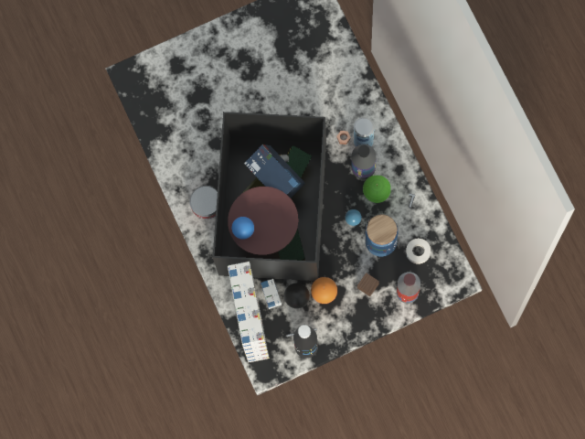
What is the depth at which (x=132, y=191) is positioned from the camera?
5.734 m

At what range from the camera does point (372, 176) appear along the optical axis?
15.518ft

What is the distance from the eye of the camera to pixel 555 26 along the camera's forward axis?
5.822 metres

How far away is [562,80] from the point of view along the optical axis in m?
5.779

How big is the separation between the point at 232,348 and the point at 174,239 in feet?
1.301

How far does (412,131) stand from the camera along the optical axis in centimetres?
573.0

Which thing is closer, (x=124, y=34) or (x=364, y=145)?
(x=364, y=145)

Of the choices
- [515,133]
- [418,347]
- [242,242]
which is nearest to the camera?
[515,133]

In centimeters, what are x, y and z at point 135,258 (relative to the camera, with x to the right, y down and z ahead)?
(-49.2, 12.2, 568.3)

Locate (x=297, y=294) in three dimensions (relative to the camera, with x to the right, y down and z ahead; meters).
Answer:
(0.013, 0.191, 4.645)

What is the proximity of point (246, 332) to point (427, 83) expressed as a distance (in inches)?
42.83

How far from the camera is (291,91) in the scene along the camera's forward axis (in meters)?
4.844

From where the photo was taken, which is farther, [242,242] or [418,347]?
[418,347]

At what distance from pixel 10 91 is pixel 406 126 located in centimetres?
127.6

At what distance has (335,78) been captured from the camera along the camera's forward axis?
4.849 metres

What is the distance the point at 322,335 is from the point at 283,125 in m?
0.550

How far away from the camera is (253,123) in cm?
467.2
